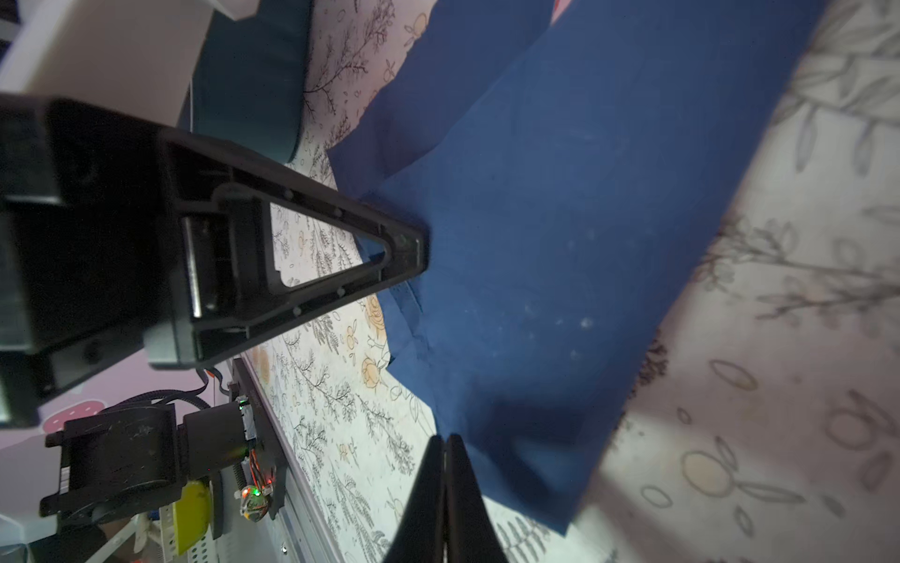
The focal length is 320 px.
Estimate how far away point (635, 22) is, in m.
0.068
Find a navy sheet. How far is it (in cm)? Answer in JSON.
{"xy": [573, 188], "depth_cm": 8.0}
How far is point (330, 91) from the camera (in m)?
0.200
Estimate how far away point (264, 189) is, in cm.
9.5
